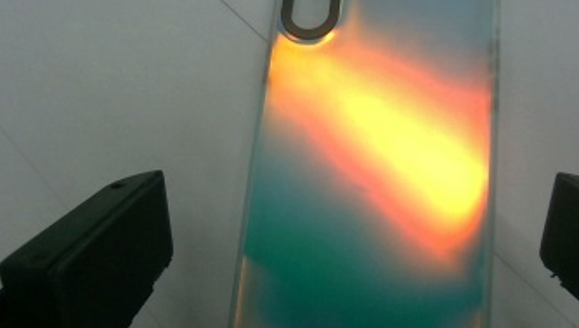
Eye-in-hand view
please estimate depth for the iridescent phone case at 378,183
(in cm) Depth: 12.0 centimeters.
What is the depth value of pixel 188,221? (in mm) Roughly 130 millimeters.
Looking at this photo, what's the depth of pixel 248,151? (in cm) 13.1 centimeters or so.
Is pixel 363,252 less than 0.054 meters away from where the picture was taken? no
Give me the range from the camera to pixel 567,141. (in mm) 114 millimeters or so.
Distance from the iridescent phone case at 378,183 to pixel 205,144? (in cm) Around 6.1 centimeters, point to point.
